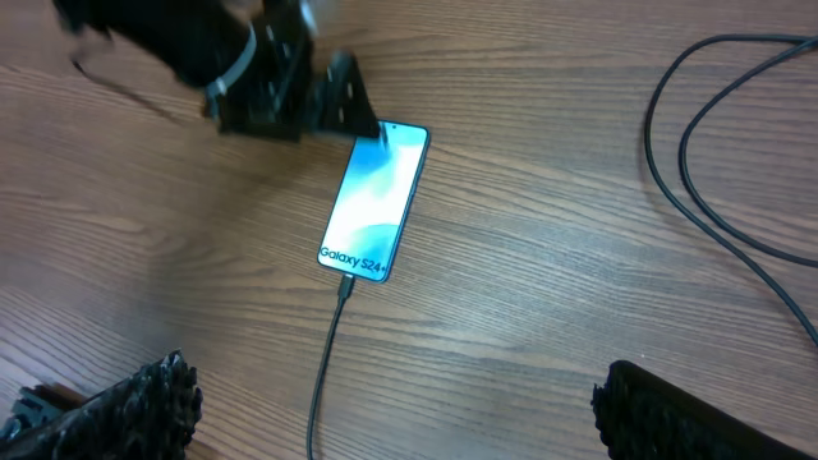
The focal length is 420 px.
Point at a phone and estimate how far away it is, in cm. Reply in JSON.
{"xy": [378, 184], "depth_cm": 41.1}
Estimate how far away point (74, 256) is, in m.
0.500
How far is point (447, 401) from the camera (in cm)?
35.8
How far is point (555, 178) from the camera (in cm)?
37.6
